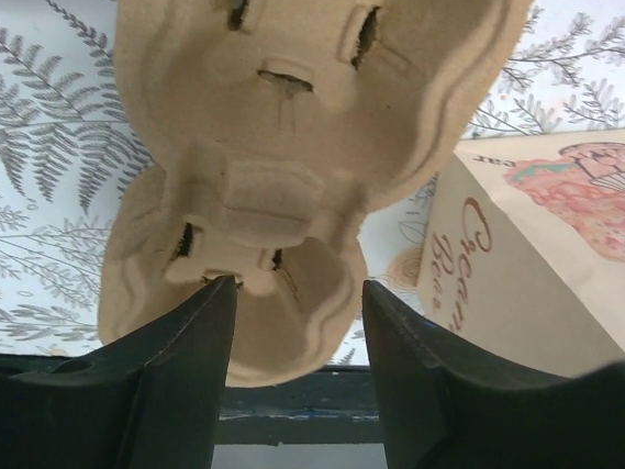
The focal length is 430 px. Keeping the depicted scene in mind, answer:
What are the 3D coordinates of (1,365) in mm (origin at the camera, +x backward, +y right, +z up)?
(-292, -217, -91)

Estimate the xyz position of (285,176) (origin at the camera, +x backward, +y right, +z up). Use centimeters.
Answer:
(-14.0, -0.9, 1.9)

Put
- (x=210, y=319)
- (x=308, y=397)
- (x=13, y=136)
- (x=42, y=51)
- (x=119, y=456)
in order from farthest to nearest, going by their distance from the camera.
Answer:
(x=308, y=397) → (x=13, y=136) → (x=42, y=51) → (x=210, y=319) → (x=119, y=456)

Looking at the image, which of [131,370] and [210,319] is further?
[210,319]

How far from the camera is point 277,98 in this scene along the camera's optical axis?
0.154m

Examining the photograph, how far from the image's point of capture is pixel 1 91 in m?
0.181

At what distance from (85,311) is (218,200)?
18.1cm

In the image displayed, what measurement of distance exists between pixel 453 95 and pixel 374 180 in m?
0.038

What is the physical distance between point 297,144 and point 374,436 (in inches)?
14.70

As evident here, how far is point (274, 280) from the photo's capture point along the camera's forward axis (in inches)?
8.83

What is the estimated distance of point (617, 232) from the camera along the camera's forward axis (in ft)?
0.526

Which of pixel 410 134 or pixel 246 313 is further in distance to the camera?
pixel 246 313

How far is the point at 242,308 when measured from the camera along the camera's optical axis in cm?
22.8

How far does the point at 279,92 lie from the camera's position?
156 mm

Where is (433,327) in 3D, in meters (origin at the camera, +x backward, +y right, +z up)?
(-0.099, 0.027, -0.021)

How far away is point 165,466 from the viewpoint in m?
0.076

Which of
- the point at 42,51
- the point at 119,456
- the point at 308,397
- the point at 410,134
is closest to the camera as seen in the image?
the point at 119,456

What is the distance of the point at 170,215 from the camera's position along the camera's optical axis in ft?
0.473

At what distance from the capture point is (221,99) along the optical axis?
148mm

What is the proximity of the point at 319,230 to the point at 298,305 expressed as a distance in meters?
0.058

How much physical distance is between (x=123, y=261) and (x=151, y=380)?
0.310 feet

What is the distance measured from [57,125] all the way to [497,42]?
0.601 feet

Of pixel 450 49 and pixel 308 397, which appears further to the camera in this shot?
pixel 308 397
